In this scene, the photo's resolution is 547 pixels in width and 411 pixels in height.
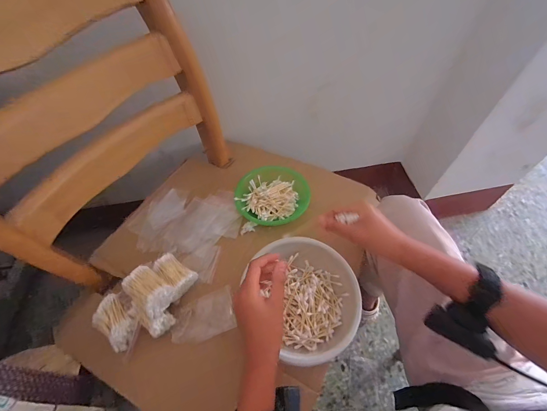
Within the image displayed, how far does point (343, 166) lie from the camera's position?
789mm

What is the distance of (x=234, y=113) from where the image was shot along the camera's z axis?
801 mm

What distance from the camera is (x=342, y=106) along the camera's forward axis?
0.721m

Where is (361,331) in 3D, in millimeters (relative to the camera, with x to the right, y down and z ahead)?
(283, 405, 827)

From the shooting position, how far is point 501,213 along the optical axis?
104.0 cm

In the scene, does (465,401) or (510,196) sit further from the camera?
(510,196)

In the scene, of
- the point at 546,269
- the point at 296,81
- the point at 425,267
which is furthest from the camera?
the point at 546,269

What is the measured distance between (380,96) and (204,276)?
59.9cm

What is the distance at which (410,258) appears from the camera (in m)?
0.337

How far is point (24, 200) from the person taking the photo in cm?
36.9

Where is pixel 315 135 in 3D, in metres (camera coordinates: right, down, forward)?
(0.127, -0.214, 0.786)

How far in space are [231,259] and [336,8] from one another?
0.654 meters

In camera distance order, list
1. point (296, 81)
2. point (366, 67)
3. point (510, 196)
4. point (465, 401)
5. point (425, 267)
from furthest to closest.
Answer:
point (510, 196) > point (296, 81) > point (366, 67) > point (465, 401) > point (425, 267)

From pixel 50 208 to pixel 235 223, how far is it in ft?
1.036

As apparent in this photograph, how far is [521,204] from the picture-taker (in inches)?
42.05

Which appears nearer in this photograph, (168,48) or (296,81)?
(168,48)

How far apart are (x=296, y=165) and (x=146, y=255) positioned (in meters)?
0.429

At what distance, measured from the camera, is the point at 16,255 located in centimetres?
36.3

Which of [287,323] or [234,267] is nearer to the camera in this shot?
[287,323]

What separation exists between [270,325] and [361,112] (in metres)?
0.597

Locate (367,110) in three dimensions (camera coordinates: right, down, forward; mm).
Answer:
(250, -252, 686)

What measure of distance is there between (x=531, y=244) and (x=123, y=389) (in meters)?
1.365

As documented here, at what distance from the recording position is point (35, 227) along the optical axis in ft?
1.261
